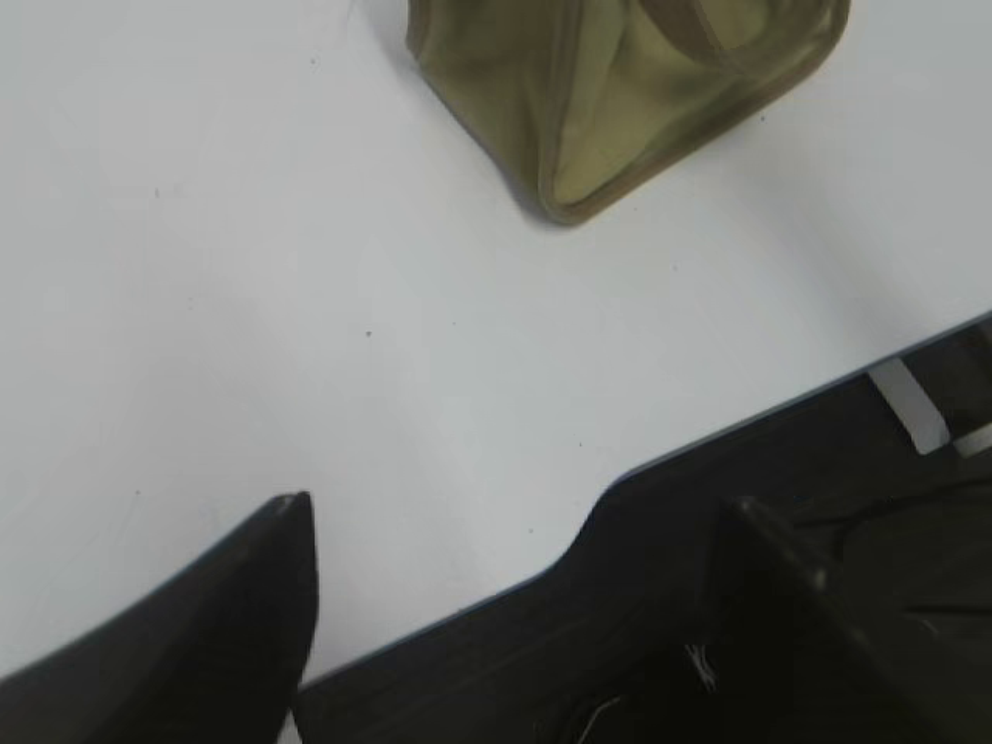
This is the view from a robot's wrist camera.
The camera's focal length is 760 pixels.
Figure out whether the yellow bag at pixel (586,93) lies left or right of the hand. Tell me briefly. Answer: Hmm, right.
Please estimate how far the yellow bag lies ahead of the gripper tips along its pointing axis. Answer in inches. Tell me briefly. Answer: Roughly 10.8 in.
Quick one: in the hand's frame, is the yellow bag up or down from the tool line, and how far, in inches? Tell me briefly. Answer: Jog 2.2 in up.
